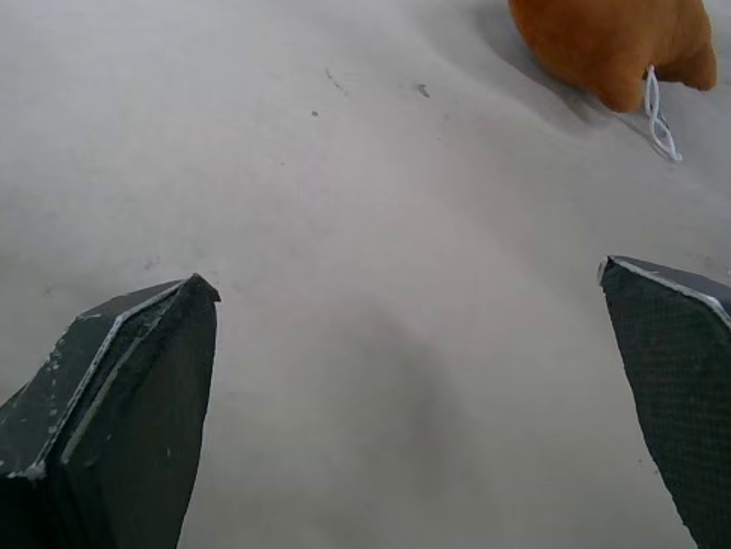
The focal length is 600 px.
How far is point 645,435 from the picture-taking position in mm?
88

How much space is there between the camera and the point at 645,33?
9.14 inches

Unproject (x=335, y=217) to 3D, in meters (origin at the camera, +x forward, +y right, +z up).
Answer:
(0.163, -0.008, 0.016)

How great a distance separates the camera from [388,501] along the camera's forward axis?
0.390 feet

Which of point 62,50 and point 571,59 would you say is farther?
point 571,59

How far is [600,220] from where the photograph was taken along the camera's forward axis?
20.1 cm

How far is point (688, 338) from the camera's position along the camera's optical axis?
0.249 feet

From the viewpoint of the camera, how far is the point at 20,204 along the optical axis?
13.5 centimetres

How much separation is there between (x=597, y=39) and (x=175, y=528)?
0.743 ft

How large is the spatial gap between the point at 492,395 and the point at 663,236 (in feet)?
0.354

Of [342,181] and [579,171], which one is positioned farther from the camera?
[579,171]

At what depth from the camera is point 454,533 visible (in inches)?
4.68

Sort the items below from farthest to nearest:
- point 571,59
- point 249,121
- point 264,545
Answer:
point 571,59, point 249,121, point 264,545

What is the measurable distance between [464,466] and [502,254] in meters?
0.068

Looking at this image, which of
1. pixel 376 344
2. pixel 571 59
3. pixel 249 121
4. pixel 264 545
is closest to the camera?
pixel 264 545

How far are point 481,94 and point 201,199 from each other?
121 mm

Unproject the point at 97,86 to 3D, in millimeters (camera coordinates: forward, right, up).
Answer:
(163, -75, 53)

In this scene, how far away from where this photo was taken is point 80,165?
0.146 meters

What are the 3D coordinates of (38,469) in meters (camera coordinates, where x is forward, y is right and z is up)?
(0.054, -0.030, -0.018)

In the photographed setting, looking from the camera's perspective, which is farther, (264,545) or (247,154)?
(247,154)

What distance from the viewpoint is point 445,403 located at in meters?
0.136

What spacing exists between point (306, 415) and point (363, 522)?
0.023 m

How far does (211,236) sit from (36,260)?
3.9cm
